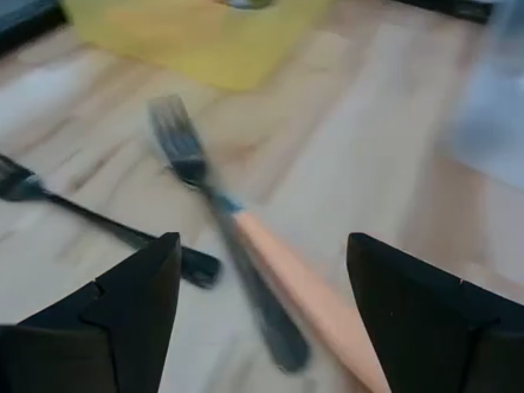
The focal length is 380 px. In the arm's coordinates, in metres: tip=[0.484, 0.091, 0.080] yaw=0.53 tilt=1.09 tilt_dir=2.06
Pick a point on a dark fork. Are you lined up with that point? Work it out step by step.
Dark fork: pixel (254, 292)
Spot straight below the gripper: (241, 350)
Offset right in the image: about 0.007 m
Offset up in the image: about 0.027 m
Image right, in the arm's axes = (cos(yaw), sin(yaw)) = (cos(0.53), sin(0.53)) = (0.863, 0.506)
Image up, in the arm's axes = (-sin(yaw), cos(yaw)) = (-0.506, 0.863)
Move = offset right * image right + offset up * image up = 0.007 * (0.863, 0.506) + 0.027 * (-0.506, 0.863) = (-0.008, 0.027) m
Target = tip + move = (0.484, 0.091) + (-0.008, 0.027) = (0.476, 0.118) m
Distance to move = sqrt((-0.008)^2 + 0.027^2) = 0.028 m
Lined up (within 0.02 m)? 0.028 >= 0.02, so no
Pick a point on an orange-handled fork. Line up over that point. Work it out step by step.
Orange-handled fork: pixel (303, 292)
Spot straight below the gripper: (241, 350)
Offset right in the image: about 0.029 m
Offset up in the image: about 0.024 m
Image right, in the arm's axes = (cos(yaw), sin(yaw)) = (cos(0.53), sin(0.53)) = (0.863, 0.506)
Image up, in the arm's axes = (-sin(yaw), cos(yaw)) = (-0.506, 0.863)
Move = offset right * image right + offset up * image up = 0.029 * (0.863, 0.506) + 0.024 * (-0.506, 0.863) = (0.013, 0.035) m
Target = tip + move = (0.484, 0.091) + (0.013, 0.035) = (0.497, 0.126) m
Distance to move = sqrt(0.013^2 + 0.035^2) = 0.037 m
Lined up to begin with (within 0.02 m)? 0.037 >= 0.02, so no
